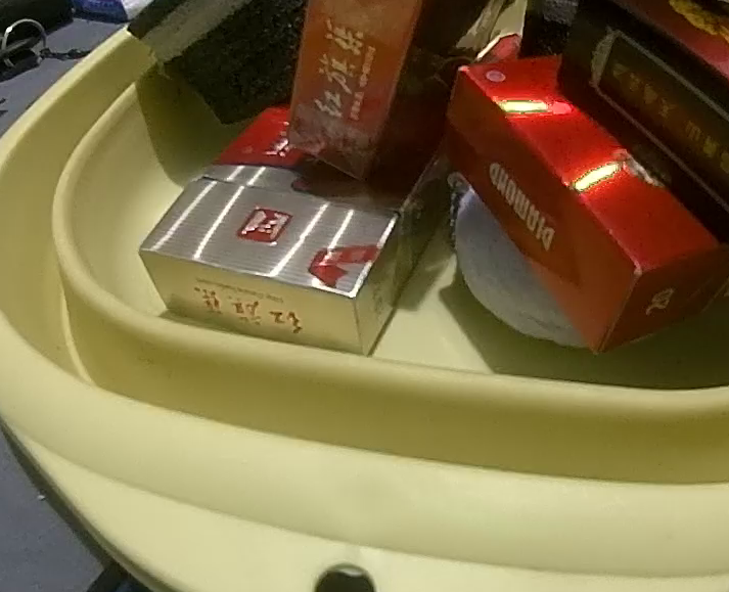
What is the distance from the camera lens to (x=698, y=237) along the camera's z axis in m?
0.084

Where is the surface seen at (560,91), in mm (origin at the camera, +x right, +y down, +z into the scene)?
(34, -37, 105)

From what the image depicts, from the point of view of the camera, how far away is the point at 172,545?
0.074m

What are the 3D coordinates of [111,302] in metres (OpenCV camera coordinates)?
(-0.049, 0.000, 0.116)

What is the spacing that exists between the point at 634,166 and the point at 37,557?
0.437 feet

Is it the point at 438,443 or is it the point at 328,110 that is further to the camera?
the point at 328,110

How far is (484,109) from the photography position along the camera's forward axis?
0.105 meters

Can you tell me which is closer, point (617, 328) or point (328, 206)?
point (617, 328)

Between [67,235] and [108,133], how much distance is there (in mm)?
45

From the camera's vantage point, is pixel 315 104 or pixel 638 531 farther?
pixel 315 104

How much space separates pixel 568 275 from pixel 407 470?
0.139 ft

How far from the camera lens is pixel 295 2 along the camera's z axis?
158mm

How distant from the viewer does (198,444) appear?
0.080 metres

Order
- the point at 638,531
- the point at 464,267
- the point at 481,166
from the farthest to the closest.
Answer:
the point at 464,267
the point at 481,166
the point at 638,531

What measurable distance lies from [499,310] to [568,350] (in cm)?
1.8

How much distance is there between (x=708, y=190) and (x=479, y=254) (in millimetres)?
52

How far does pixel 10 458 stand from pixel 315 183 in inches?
3.71

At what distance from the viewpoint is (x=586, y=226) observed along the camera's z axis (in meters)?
0.088

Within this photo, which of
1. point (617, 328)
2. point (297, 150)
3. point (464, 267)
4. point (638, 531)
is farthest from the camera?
point (297, 150)

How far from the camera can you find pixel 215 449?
0.261 ft

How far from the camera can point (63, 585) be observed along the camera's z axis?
104mm

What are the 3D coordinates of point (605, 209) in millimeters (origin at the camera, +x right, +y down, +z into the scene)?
(35, -13, 87)

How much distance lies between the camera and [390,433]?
0.099 metres
